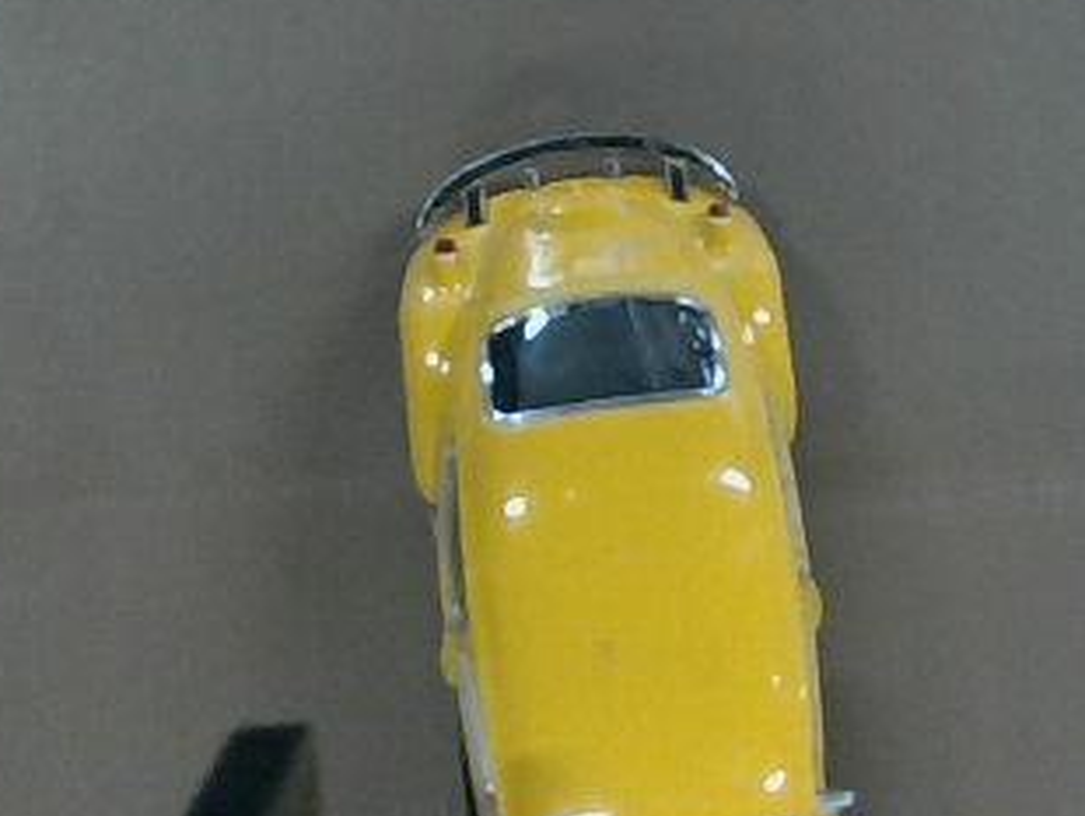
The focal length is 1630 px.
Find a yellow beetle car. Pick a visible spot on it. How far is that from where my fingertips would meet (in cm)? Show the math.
Where the fingertips would meet: at (802, 758), depth ≈ 16.0 cm
Yellow beetle car: at (593, 302), depth ≈ 18.9 cm
Ahead = object depth − fingertip depth = 18.9 − 16.0 = 2.9 cm
Right of the fingertips ≈ -2.2 cm
Down from the fingertips ≈ -4.2 cm
Total distance = √(ahead² + right² + down²) = √(2.9² + (-2.2)² + (-4.2)²) = 5.6 cm
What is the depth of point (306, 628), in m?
0.21
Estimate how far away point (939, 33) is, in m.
0.23
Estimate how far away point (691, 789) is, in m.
0.18
